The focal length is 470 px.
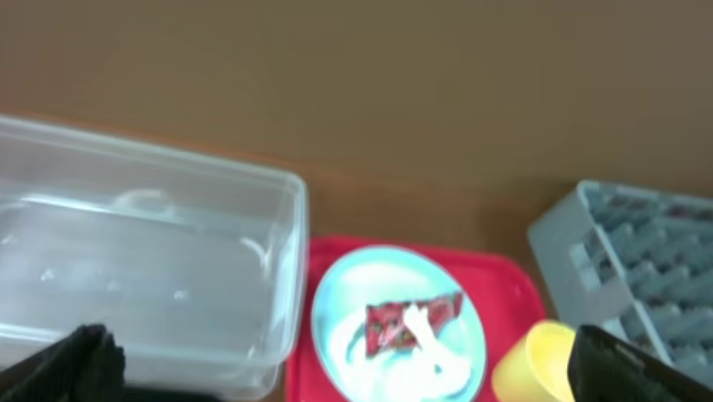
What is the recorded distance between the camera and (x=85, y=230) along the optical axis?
0.45 m

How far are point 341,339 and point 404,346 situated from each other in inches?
2.42

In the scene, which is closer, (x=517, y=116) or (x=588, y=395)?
(x=588, y=395)

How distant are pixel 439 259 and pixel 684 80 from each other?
0.34 metres

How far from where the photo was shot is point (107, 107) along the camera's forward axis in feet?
1.72

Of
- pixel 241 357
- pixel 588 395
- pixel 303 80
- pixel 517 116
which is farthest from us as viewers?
pixel 517 116

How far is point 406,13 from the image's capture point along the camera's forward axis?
446 mm

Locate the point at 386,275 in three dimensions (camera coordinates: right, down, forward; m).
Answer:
(0.032, 0.082, 0.524)

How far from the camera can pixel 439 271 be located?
0.53 m

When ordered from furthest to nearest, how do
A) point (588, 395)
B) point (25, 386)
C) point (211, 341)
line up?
point (211, 341) > point (588, 395) > point (25, 386)

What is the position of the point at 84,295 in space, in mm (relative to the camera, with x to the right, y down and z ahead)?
(-245, 85, 416)

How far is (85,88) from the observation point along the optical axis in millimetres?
500

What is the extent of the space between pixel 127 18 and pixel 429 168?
392 mm

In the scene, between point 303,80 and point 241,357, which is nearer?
point 241,357

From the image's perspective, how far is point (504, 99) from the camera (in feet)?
1.76

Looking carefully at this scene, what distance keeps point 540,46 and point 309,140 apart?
0.918 ft

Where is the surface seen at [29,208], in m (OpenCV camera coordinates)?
(-0.321, 0.008, 0.449)

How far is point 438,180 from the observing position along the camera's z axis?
2.112ft

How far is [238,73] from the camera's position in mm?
493

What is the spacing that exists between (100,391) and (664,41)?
1.897 feet

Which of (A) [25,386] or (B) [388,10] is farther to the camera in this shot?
(B) [388,10]

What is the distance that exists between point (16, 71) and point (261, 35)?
268mm

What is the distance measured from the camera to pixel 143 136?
0.56m
